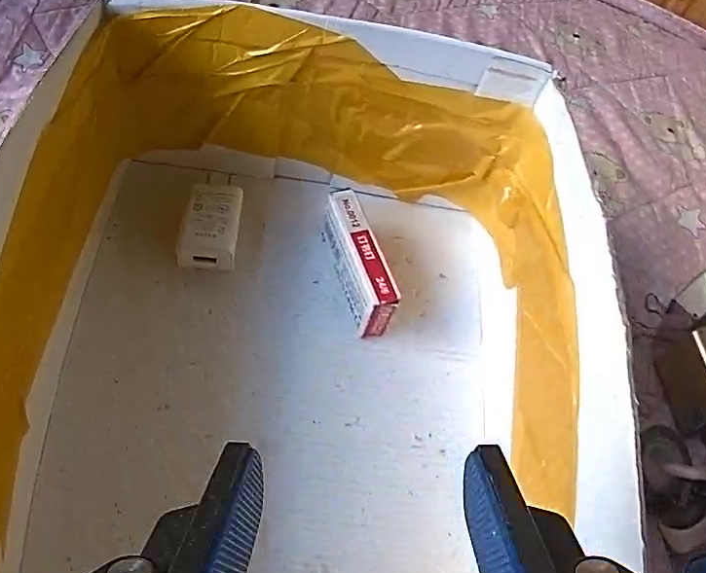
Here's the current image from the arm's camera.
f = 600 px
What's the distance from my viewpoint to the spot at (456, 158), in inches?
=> I'd say 12.8 in.
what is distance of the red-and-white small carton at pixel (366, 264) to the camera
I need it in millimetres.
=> I'd say 289 mm.
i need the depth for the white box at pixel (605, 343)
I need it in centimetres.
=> 19.8 cm.
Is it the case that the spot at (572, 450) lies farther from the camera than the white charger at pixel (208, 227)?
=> Nope.
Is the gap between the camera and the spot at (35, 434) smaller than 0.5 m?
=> Yep.
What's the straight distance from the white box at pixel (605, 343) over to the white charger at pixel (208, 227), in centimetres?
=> Somewhere around 20.3 cm.
